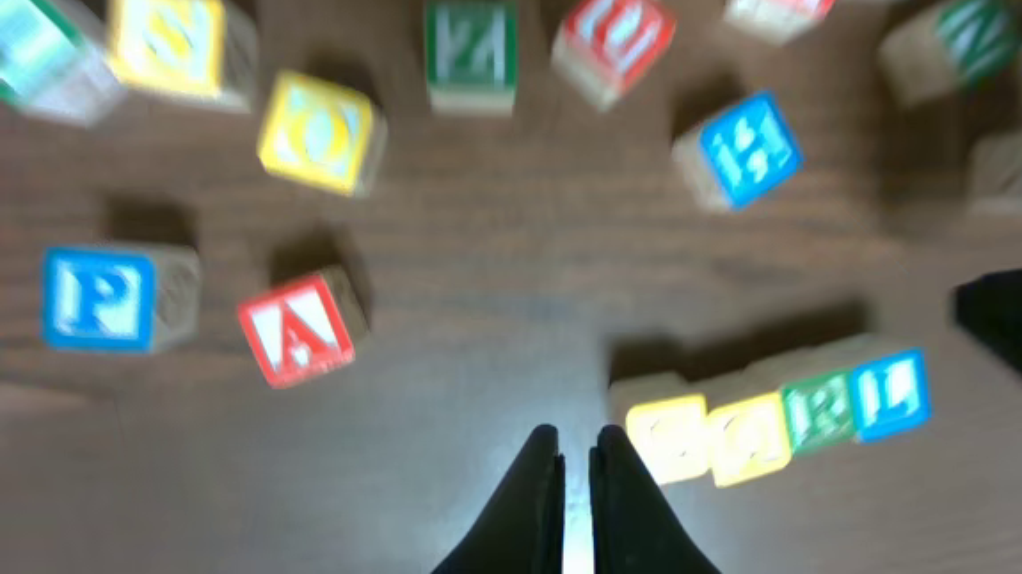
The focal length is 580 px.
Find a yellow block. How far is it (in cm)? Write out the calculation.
Pixel: (320, 130)
Edges: (308, 186), (338, 84)
Apparent span = √((338 − 308)² + (186 − 84)²) = 106 px
True span ≈ 3.4 cm
Depth = focal length × true span ÷ apparent span = 580 × 3.4 ÷ 106 = 18.6 cm
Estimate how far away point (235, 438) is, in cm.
21.5
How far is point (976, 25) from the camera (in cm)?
21.8
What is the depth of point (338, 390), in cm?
21.9
